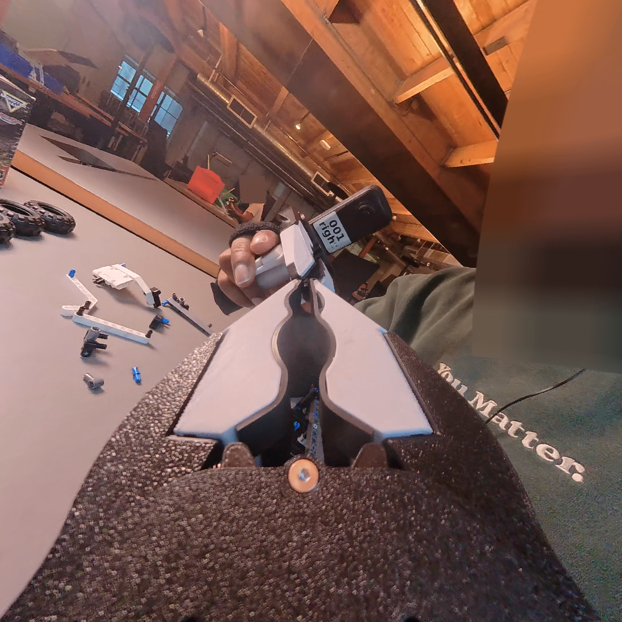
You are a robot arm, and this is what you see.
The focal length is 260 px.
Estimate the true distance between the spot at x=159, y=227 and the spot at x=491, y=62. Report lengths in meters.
3.708 m.
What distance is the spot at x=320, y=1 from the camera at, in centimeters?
289.8 cm.
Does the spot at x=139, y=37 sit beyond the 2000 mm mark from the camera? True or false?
True.
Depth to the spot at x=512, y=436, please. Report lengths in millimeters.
223 mm.
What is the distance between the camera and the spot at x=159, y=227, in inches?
24.3 in.
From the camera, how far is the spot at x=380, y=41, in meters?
3.193 m.
